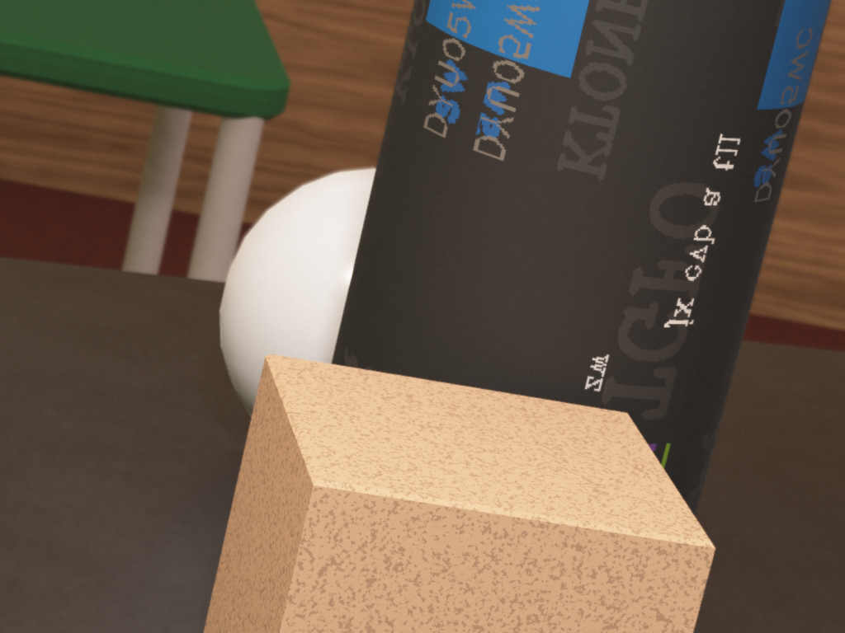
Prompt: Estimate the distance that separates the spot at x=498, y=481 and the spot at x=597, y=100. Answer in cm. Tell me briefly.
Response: Approximately 8.1 centimetres.

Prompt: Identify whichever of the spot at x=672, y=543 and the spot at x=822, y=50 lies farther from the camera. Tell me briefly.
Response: The spot at x=822, y=50 is the farther one.

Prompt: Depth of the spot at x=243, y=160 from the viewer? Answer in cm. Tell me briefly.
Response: Maybe 230.8 centimetres.

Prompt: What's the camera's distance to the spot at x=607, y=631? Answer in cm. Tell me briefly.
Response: Estimated at 56.7 centimetres.

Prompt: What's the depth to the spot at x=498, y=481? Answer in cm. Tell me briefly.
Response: Somewhere near 57.0 centimetres.

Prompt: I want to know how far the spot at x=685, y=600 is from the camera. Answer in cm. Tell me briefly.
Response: 56.7 centimetres, roughly.

